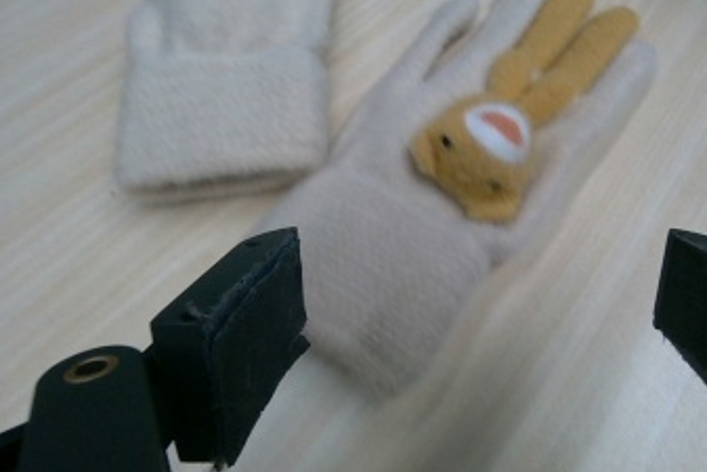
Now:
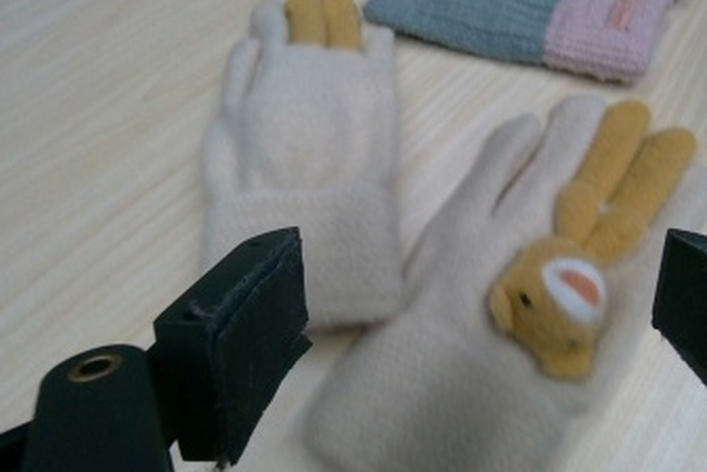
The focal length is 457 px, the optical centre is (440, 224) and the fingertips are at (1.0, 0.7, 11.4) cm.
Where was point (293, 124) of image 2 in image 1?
out of view
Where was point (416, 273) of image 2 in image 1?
[345, 137]
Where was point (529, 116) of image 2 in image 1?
out of view
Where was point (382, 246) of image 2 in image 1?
[305, 100]
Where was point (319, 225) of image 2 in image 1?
[243, 84]
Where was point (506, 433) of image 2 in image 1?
[421, 262]
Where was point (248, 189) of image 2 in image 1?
[171, 53]
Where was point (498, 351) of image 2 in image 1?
[419, 195]
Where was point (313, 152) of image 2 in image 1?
[240, 18]
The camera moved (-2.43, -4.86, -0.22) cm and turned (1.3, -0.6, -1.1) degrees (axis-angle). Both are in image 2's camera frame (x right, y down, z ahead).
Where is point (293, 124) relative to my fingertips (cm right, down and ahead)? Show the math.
In image 1: out of view, so can't triangulate
Estimated depth ~ 18.2 cm
Right of the camera = (x - centre x) * depth / focal length = (293 - 440) * 18.2 / 457 = -5.9 cm
Down from the camera = (y - centre y) * depth / focal length = (124 - 224) * 18.2 / 457 = -4.0 cm
From the fingertips = (right, down, depth) - fingertips = (-5.9, -4.0, 18.2) - (1.0, 0.7, 11.4) = (-6.9, -4.7, 6.8) cm
Between the fingers? no
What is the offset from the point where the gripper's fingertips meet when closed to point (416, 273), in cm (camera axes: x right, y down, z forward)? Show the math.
In image 1: (345, 137)
Lens distortion: small
Without the rotation = (345, 137) rotated by (-1.3, 0.6, 1.1) degrees = (352, 146)
Disparity in y = 146 - 273 = -127 px
Pixels from centre = 146 - 224 = -78 px
Depth = (focal length * move down - pixels from centre * move ahead) / disparity = (457 * (-4.86) - (-78) * (-0.22)) / (-127) = (-2221.02 - 17.16) / (-127) = -2238.18 / (-127) = 17.6 cm
Right of the camera = (x - centre x) * depth / focal length = (416 - 440) * 17.6 / 457 = -0.9 cm
Down from the camera = (y - centre y) * depth / focal length = (273 - 224) * 17.6 / 457 = 1.9 cm
From the fingertips = (right, down, depth) - fingertips = (-0.9, 1.9, 17.6) - (1.0, 0.7, 11.4) = (-1.9, 1.2, 6.2) cm
Between the fingers? no
